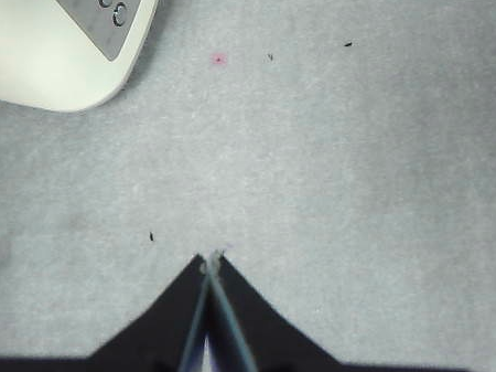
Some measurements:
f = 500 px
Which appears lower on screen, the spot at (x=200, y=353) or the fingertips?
the spot at (x=200, y=353)
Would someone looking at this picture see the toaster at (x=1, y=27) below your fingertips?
no
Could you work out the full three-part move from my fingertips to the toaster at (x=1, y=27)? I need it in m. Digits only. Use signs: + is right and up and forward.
(-0.100, 0.050, 0.126)
